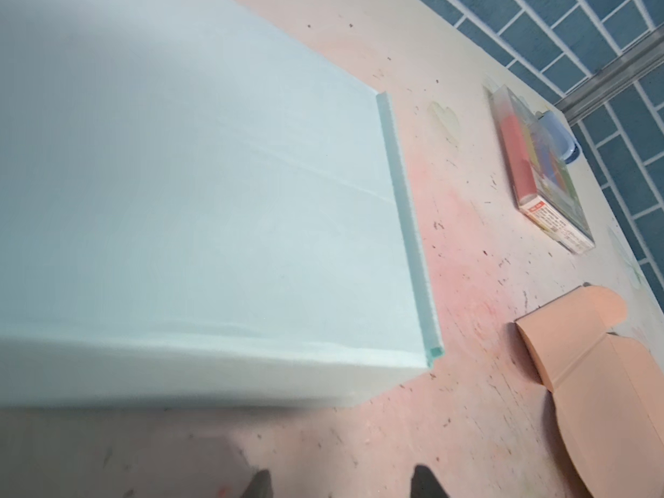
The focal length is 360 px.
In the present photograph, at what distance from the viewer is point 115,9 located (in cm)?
9.1

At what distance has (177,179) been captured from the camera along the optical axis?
8.0 cm

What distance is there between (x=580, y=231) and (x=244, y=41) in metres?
0.33

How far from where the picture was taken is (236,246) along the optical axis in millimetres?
81

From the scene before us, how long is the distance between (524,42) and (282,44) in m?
0.52

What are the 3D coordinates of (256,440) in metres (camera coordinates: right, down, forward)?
(-0.022, 0.053, 0.105)

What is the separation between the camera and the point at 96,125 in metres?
0.07

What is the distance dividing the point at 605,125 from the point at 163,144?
2.453 feet

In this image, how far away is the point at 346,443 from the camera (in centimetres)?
12.1

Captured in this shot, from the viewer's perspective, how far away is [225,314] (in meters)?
0.07

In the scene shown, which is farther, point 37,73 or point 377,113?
point 377,113

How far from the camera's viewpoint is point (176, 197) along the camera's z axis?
3.09 inches

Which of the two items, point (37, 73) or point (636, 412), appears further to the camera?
point (636, 412)

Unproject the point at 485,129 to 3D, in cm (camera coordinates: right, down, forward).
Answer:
(14.2, -10.1, 33.8)

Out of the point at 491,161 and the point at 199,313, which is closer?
the point at 199,313

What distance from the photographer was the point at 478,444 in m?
0.16

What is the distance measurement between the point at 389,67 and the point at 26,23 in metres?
0.23
